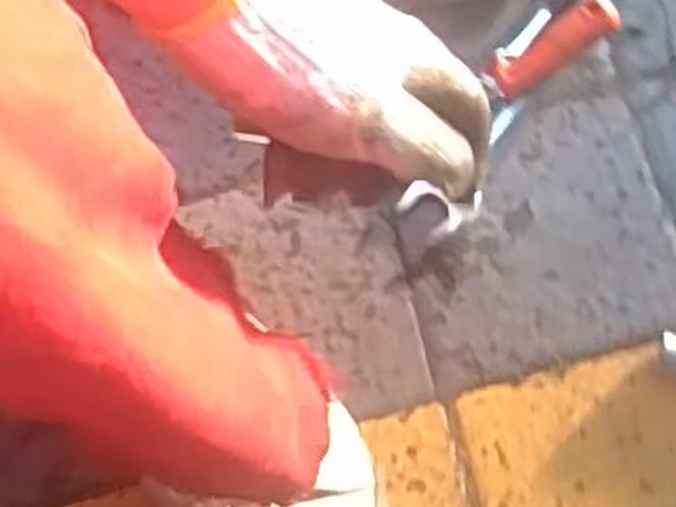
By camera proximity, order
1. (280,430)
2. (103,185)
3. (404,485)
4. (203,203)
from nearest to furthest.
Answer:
(103,185)
(280,430)
(404,485)
(203,203)

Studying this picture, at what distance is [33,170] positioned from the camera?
0.249m

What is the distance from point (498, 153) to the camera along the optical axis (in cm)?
60.2

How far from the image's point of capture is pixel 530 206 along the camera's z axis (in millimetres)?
578

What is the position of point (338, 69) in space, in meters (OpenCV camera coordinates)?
(0.001, -0.075, 0.422)

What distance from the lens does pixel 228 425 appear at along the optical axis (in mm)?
360

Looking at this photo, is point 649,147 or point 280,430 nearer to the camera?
point 280,430

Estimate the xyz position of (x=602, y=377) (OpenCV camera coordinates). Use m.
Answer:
(0.144, 0.067, 0.542)

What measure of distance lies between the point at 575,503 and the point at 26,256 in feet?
1.207

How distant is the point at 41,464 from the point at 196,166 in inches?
7.60

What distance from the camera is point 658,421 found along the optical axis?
52.8 centimetres

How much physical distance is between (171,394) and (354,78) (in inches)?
6.66

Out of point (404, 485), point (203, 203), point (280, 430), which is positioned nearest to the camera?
point (280, 430)

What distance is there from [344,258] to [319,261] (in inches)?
0.57

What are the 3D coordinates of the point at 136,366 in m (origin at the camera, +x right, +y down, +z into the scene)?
(-0.056, 0.032, 0.293)

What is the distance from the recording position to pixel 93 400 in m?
0.304

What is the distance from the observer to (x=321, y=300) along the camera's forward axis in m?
0.583

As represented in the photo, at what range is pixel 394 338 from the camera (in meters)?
0.570

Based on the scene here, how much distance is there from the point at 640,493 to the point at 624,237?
5.61 inches

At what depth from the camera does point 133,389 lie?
0.980ft

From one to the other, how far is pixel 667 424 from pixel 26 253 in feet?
1.270

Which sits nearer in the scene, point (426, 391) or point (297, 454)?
point (297, 454)

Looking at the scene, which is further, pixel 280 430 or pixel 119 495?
pixel 119 495
